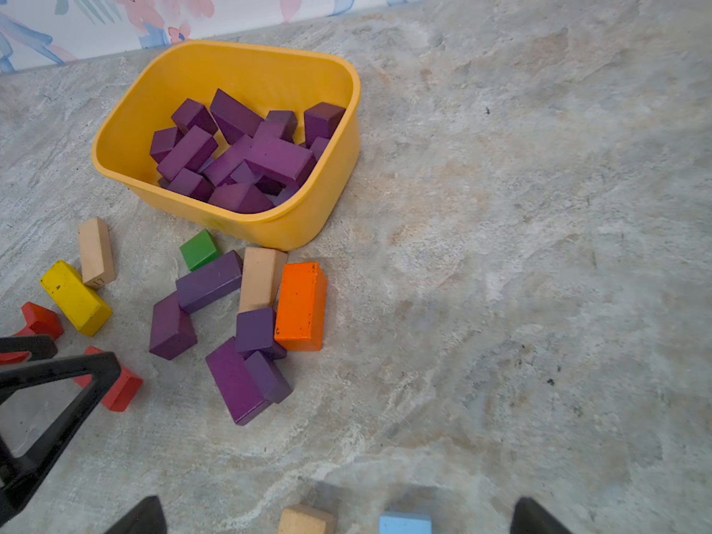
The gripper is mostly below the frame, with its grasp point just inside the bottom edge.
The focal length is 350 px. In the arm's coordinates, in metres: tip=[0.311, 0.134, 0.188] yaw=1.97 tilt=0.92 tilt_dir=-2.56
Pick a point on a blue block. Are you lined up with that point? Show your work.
Blue block: at (405, 530)
Going straight down, the gripper lands at: (401, 500)
Gap right in the image ≈ 0.004 m
Gap up in the image ≈ -0.015 m
Image right, in the arm's axes = (cos(yaw), sin(yaw)) = (cos(1.97), sin(1.97)) = (-0.389, 0.921)
Image up, in the arm's axes = (-sin(yaw), cos(yaw)) = (-0.921, -0.389)
Move = gap right * image right + gap up * image up = 0.004 * (-0.389, 0.921) + (-0.015) * (-0.921, -0.389) = (0.012, 0.010) m
Target = tip + move = (0.311, 0.134) + (0.012, 0.010) = (0.323, 0.144) m
Length of the move = sqrt(0.012^2 + 0.010^2) = 0.016 m
Lined up (within 0.02 m)? 0.016 < 0.02, so yes
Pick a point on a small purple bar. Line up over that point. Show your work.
Small purple bar: at (174, 335)
Going straight down, the gripper lands at: (401, 500)
Gap right in the image ≈ -0.189 m
Gap up in the image ≈ 0.119 m
Image right, in the arm's axes = (cos(yaw), sin(yaw)) = (cos(1.97), sin(1.97)) = (-0.389, 0.921)
Image up, in the arm's axes = (-sin(yaw), cos(yaw)) = (-0.921, -0.389)
Move = gap right * image right + gap up * image up = -0.189 * (-0.389, 0.921) + 0.119 * (-0.921, -0.389) = (-0.036, -0.220) m
Target = tip + move = (0.311, 0.134) + (-0.036, -0.220) = (0.275, -0.086) m
Length of the move = sqrt((-0.036)^2 + (-0.220)^2) = 0.223 m
Already lined up (within 0.02 m)? 0.223 >= 0.02, so no
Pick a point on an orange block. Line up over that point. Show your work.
Orange block: at (303, 281)
Going straight down, the gripper lands at: (401, 500)
Gap right in the image ≈ -0.069 m
Gap up in the image ≈ 0.151 m
Image right, in the arm's axes = (cos(yaw), sin(yaw)) = (cos(1.97), sin(1.97)) = (-0.389, 0.921)
Image up, in the arm's axes = (-sin(yaw), cos(yaw)) = (-0.921, -0.389)
Move = gap right * image right + gap up * image up = -0.069 * (-0.389, 0.921) + 0.151 * (-0.921, -0.389) = (-0.112, -0.122) m
Target = tip + move = (0.311, 0.134) + (-0.112, -0.122) = (0.199, 0.012) m
Length of the move = sqrt((-0.112)^2 + (-0.122)^2) = 0.166 m
Already lined up (within 0.02 m)? 0.166 >= 0.02, so no
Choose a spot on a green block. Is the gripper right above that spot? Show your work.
Green block: at (198, 250)
Going straight down, the gripper lands at: (401, 500)
Gap right in the image ≈ -0.185 m
Gap up in the image ≈ 0.204 m
Image right, in the arm's axes = (cos(yaw), sin(yaw)) = (cos(1.97), sin(1.97)) = (-0.389, 0.921)
Image up, in the arm's axes = (-sin(yaw), cos(yaw)) = (-0.921, -0.389)
Move = gap right * image right + gap up * image up = -0.185 * (-0.389, 0.921) + 0.204 * (-0.921, -0.389) = (-0.116, -0.250) m
Target = tip + move = (0.311, 0.134) + (-0.116, -0.250) = (0.195, -0.116) m
Length of the move = sqrt((-0.116)^2 + (-0.250)^2) = 0.276 m
Lined up (within 0.02 m)? 0.276 >= 0.02, so no
